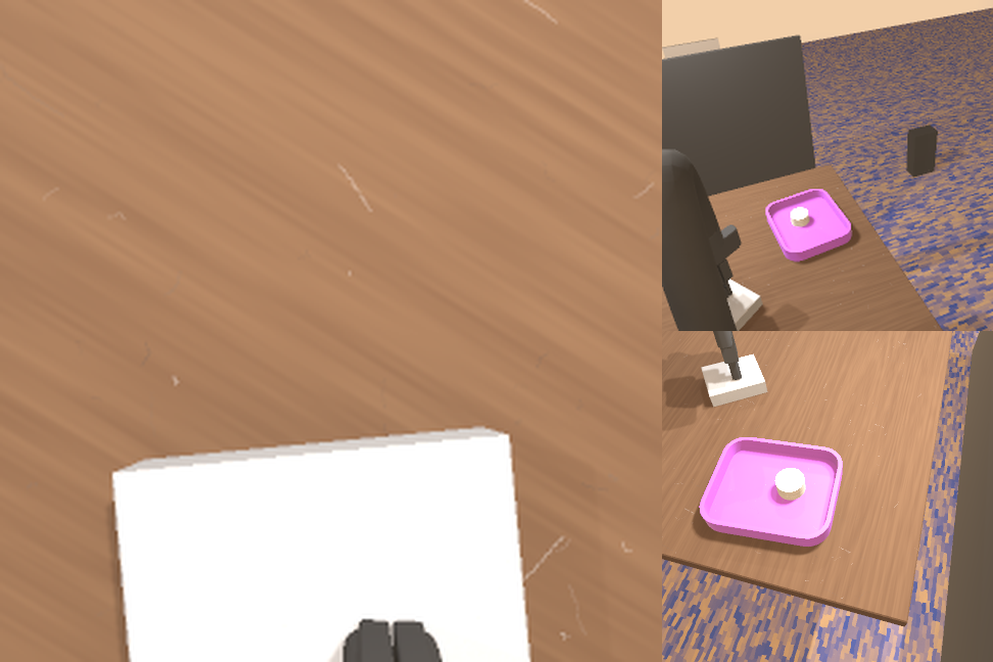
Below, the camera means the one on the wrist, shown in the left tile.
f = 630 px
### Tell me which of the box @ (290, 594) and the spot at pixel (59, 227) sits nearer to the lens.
the box @ (290, 594)

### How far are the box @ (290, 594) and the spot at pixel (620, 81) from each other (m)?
approx. 0.18 metres

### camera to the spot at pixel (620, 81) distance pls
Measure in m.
approx. 0.20 metres

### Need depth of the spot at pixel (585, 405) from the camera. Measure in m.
approx. 0.19 metres

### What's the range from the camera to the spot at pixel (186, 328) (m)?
approx. 0.19 metres

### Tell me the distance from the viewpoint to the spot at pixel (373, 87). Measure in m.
approx. 0.20 metres

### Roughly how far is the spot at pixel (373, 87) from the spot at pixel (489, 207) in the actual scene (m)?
approx. 0.05 metres

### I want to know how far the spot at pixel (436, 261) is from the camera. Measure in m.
approx. 0.19 metres

